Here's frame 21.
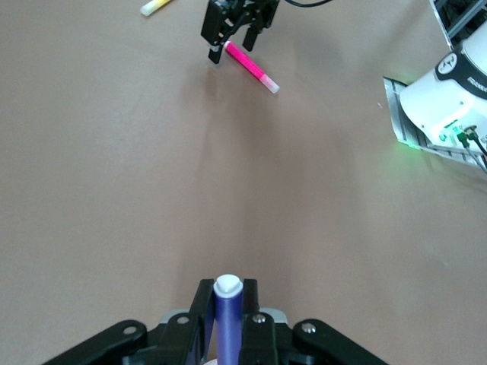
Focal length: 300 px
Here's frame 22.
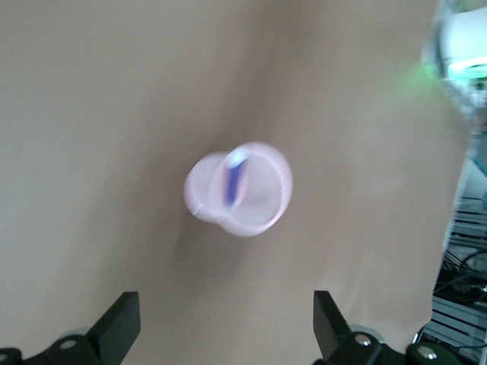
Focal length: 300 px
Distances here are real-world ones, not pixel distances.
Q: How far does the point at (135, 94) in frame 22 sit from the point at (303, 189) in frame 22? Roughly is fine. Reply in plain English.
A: The point at (303, 189) in frame 22 and the point at (135, 94) in frame 22 sit about 27 centimeters from each other.
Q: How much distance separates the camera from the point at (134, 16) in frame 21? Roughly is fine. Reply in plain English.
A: The point at (134, 16) in frame 21 sits 51 centimeters from the camera.
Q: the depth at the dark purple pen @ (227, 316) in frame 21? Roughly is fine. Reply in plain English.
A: The estimated depth of the dark purple pen @ (227, 316) in frame 21 from the camera is 15 centimeters.
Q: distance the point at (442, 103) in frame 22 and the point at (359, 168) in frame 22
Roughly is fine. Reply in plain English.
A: In the real scene, the point at (442, 103) in frame 22 and the point at (359, 168) in frame 22 are separated by 30 centimeters, point to point.
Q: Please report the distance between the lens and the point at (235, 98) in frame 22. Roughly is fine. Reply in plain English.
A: The distance from the camera to the point at (235, 98) in frame 22 is 39 centimeters.
